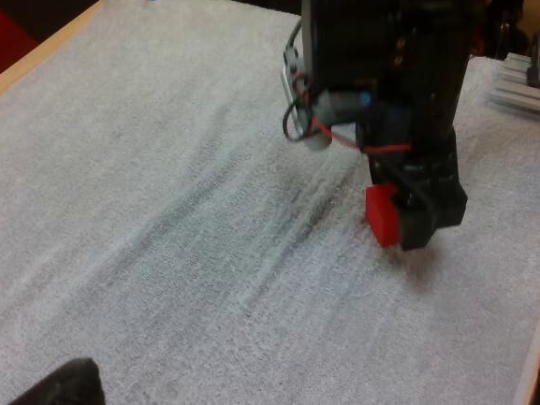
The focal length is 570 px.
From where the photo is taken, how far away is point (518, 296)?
0.418 m

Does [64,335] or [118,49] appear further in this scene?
[118,49]

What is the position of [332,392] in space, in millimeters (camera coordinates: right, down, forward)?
(43, 130, 388)

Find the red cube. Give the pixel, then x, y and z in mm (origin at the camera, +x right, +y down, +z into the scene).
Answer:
[382, 214], at (83, 9, 418)

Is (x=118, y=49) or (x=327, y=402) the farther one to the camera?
(x=118, y=49)

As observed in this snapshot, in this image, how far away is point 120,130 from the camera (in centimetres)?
62.7

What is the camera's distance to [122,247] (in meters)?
0.508

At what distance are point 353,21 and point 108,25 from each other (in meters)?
0.569

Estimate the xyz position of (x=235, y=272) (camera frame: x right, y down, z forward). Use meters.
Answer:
(-0.029, 0.058, 0.471)

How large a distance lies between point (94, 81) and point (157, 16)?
151 mm

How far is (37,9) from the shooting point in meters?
1.067

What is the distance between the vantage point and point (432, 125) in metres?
0.357

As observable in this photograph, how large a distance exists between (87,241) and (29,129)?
0.205 meters

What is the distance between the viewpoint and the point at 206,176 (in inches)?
21.94

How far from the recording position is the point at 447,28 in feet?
0.991

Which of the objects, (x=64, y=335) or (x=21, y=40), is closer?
(x=64, y=335)

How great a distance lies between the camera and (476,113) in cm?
56.2

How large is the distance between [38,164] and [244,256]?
266 millimetres
